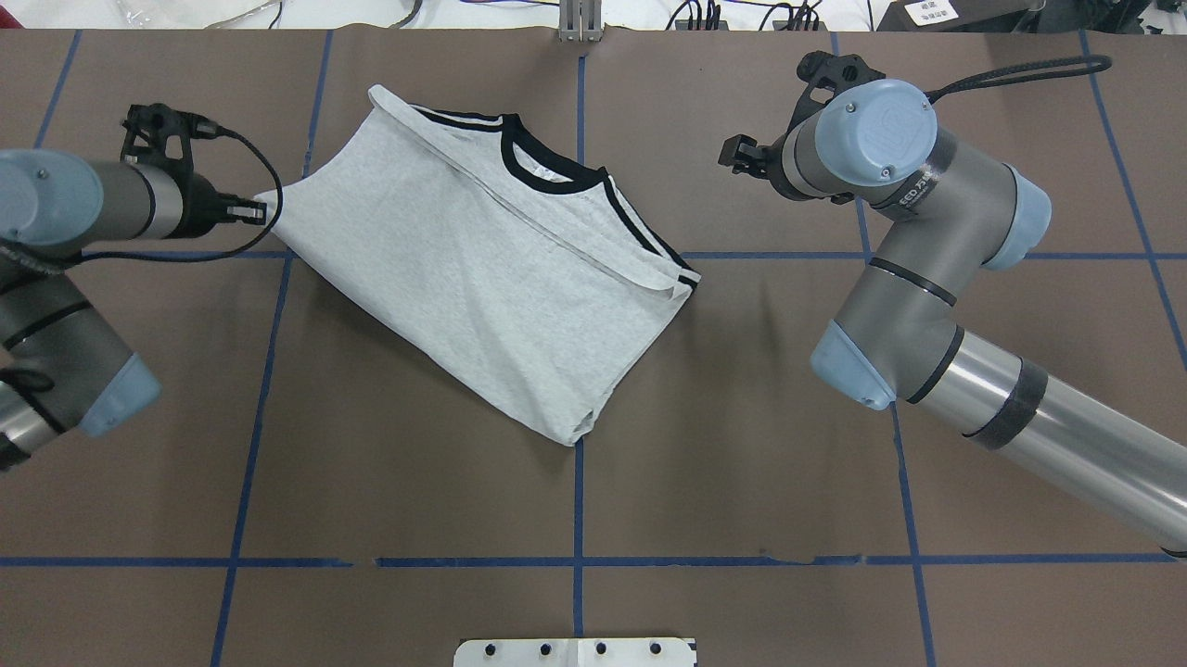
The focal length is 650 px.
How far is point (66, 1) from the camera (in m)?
1.18
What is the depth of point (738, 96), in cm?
99.3
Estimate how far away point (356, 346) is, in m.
0.85
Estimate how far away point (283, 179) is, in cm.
93.7
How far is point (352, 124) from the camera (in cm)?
96.8
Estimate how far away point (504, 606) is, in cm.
73.8
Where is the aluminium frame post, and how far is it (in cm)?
(580, 20), 99.1 cm
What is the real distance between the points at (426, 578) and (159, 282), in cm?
54.0
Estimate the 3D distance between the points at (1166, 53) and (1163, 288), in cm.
42.7
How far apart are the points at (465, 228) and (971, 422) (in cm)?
65.0
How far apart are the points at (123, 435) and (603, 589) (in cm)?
61.6
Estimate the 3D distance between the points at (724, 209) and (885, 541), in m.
0.48
